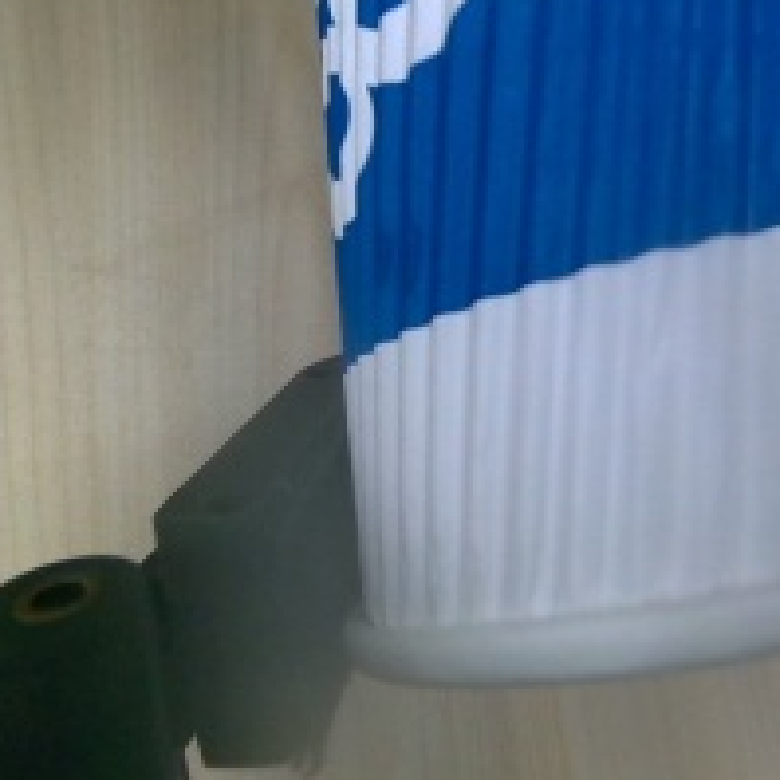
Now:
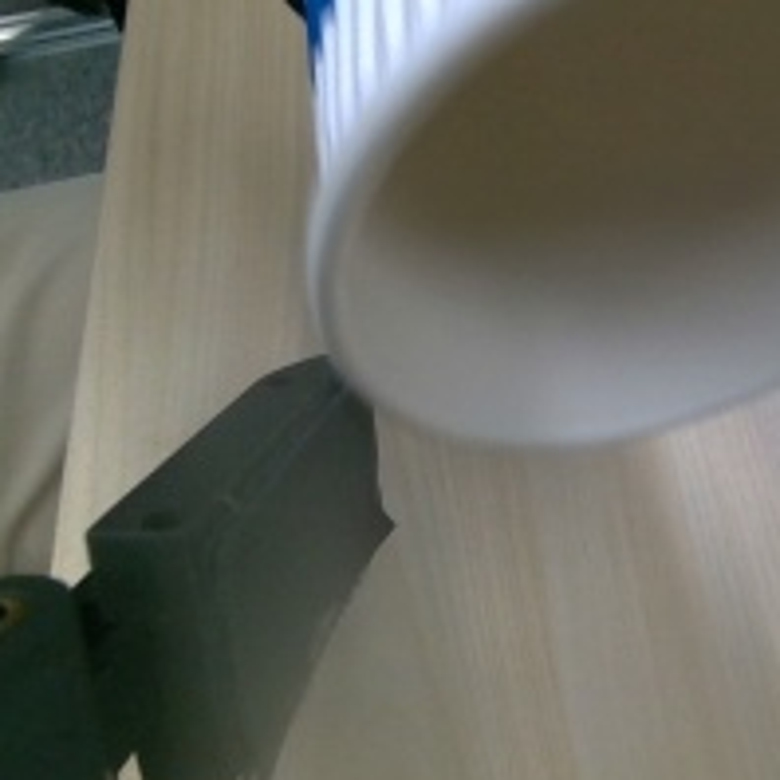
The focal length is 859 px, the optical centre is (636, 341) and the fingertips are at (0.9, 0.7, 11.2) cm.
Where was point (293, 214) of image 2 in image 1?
[215, 6]
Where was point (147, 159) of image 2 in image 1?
out of view
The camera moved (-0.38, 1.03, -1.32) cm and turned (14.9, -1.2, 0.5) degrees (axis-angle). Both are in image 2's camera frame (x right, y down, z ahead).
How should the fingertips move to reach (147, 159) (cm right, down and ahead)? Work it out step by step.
In image 1: out of view, so can't triangulate
Depth ≈ 25.2 cm
Right of the camera ≈ -14.5 cm
Down from the camera ≈ -5.4 cm
Offset = (right, down, depth) − fingertips = (-14.5, -5.4, 25.2) − (0.9, 0.7, 11.2) = (-15.4, -6.1, 14.0) cm
Would the fingertips close on that exact spot? no
